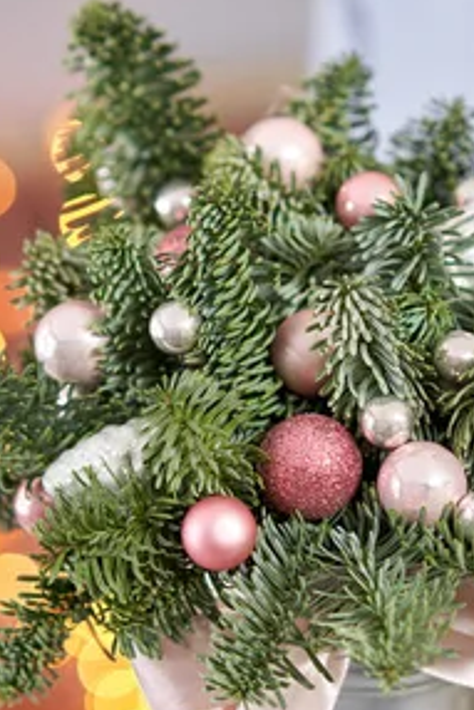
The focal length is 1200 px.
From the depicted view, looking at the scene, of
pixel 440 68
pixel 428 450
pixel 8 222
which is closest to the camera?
pixel 428 450

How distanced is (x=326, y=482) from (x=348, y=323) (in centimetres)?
6

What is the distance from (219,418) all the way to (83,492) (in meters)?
0.06

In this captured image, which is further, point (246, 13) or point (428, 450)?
point (246, 13)

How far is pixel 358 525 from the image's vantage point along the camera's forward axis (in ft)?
1.50

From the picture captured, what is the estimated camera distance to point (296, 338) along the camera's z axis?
1.48 feet

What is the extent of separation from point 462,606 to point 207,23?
3.22 ft

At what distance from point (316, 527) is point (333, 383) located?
54mm

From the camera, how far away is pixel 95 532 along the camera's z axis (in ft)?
1.41

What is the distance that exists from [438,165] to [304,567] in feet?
0.72

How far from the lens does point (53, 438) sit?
0.49 meters

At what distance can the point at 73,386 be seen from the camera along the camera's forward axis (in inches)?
19.6

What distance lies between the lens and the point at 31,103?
4.18 ft

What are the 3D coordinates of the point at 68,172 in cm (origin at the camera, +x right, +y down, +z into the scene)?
(-8, -9, 59)

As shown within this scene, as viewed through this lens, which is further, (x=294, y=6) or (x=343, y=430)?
(x=294, y=6)

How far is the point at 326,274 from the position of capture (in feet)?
1.58

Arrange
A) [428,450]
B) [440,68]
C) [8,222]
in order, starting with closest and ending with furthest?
[428,450] → [440,68] → [8,222]

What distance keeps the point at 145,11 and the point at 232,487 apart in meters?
0.92

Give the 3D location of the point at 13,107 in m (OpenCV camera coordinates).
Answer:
(-0.23, -0.26, 1.28)

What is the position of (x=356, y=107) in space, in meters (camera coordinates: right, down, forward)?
(0.06, -0.12, 0.59)

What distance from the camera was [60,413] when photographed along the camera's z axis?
503 millimetres

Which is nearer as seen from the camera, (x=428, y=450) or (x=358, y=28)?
(x=428, y=450)

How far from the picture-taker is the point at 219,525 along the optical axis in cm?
42
